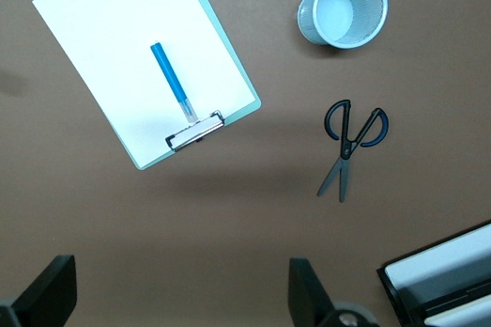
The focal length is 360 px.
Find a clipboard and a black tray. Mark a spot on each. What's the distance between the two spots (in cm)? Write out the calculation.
Clipboard: pixel (115, 11), depth ≈ 53.2 cm
Black tray: pixel (452, 285), depth ≈ 58.2 cm
Gap across the image ≈ 67.9 cm
Depth gap = 58.2 - 53.2 = 5.0 cm
Distance = √(gap across the image² + depth gap²) = √(67.9² + 5.0²) = 68.1 cm
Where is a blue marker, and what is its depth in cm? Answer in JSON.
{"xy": [171, 80], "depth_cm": 53.9}
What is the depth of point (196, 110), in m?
0.560
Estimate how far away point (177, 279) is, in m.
0.624
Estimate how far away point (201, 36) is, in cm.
53.6
